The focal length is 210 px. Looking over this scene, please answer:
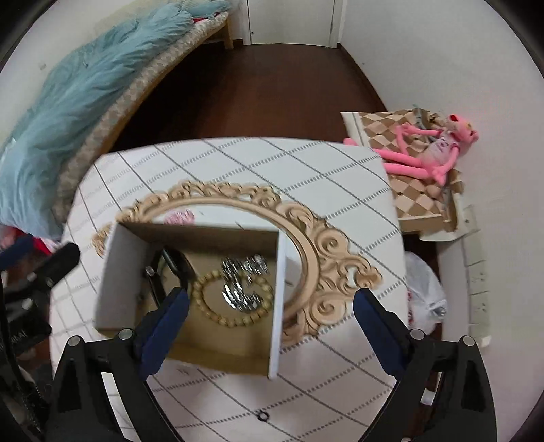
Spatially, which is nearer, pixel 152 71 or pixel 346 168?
pixel 346 168

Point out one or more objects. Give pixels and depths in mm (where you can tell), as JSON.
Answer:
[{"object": "tabletop", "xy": [306, 176], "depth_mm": 274}, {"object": "beige bead bracelet", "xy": [234, 322]}]

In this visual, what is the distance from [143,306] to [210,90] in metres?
1.36

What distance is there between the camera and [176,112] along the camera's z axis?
1.03m

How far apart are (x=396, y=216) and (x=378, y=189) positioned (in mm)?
46

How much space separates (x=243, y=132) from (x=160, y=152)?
2.347ft

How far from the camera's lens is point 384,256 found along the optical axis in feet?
0.75

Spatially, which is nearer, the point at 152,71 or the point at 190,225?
the point at 190,225

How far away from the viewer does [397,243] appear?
0.23 metres

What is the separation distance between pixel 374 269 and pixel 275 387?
6.92 inches

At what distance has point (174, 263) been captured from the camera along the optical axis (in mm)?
199

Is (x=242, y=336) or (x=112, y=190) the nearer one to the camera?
(x=242, y=336)

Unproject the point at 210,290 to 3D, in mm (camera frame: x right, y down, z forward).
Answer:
(-66, 65, 219)

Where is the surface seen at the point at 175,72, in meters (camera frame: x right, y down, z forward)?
(-0.816, -1.364, 1.280)

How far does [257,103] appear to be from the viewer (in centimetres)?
102.1

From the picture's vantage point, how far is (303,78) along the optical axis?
113.9cm

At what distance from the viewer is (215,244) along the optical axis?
21.0 cm

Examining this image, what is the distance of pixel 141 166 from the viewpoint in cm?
29.6
